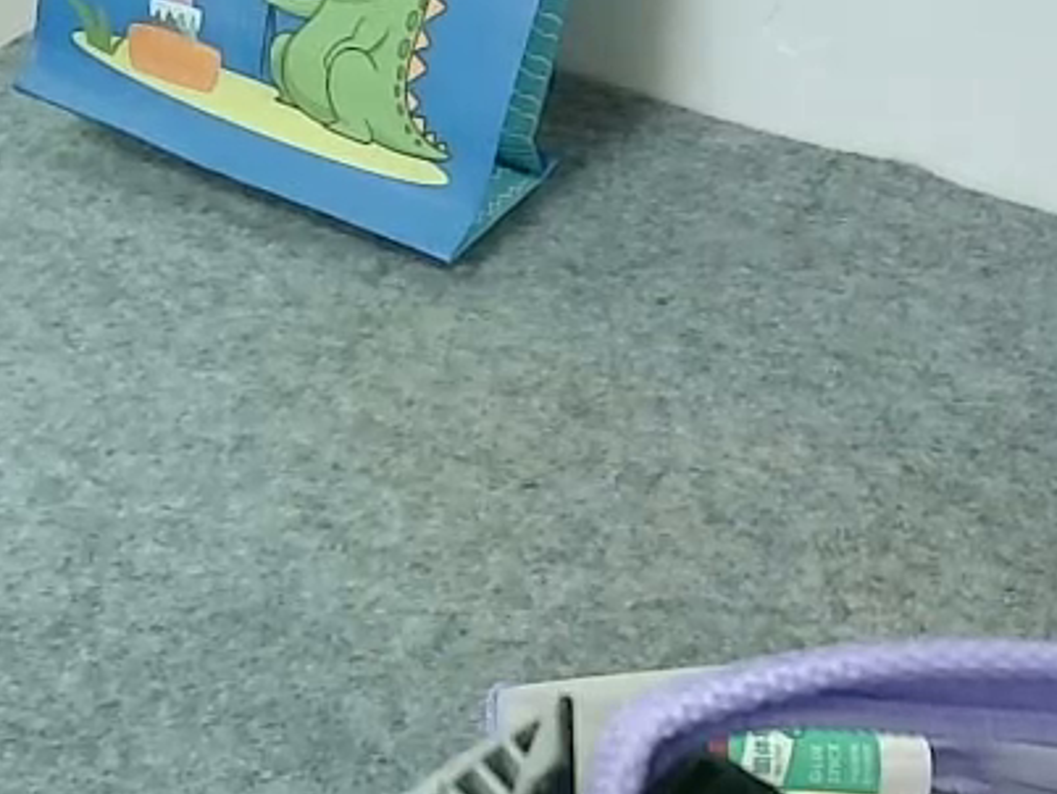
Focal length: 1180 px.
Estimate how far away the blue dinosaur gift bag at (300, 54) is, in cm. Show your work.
Real span ≈ 19.5 cm
Edges: (39, 16), (546, 90)
Apparent span = √((546 - 39)² + (90 - 16)²) = 512 px
Depth = focal length × real span / apparent span = 1180 × 19.5 / 512 = 44.9 cm
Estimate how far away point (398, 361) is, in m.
0.407
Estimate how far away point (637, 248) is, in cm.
45.7
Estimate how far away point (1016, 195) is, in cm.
49.7
